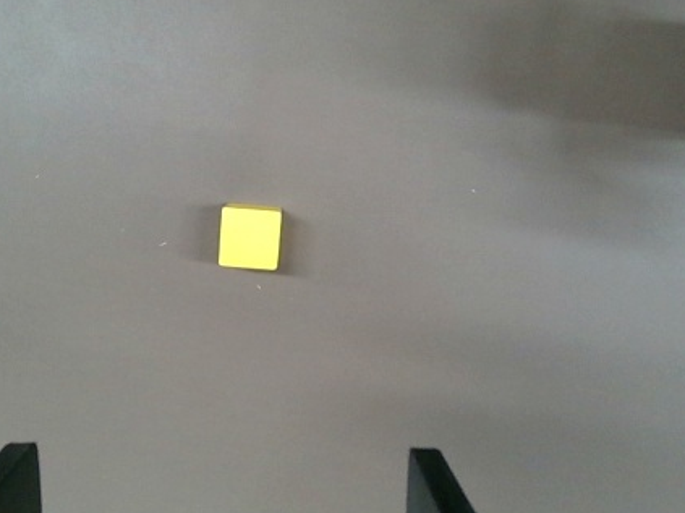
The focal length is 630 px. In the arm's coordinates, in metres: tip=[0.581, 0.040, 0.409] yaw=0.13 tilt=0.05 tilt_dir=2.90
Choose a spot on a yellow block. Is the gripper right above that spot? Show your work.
Yellow block: pixel (250, 238)
Going straight down, the gripper lands at: (274, 264)
Gap right in the picture ≈ -0.019 m
Gap up in the picture ≈ 0.021 m
Picture right, in the arm's axes = (cos(yaw), sin(yaw)) = (cos(0.13), sin(0.13)) = (0.992, 0.130)
Picture up, in the arm's axes = (-sin(yaw), cos(yaw)) = (-0.130, 0.992)
Move = gap right · picture right + gap up · picture up = -0.019 · (0.992, 0.130) + 0.021 · (-0.130, 0.992) = (-0.022, 0.018) m
Target = tip + move = (0.581, 0.040) + (-0.022, 0.018) = (0.559, 0.058) m
Distance to move = √((-0.022)² + 0.018²) = 0.028 m
Lined up (within 0.02 m)? 0.028 ≥ 0.02, so no
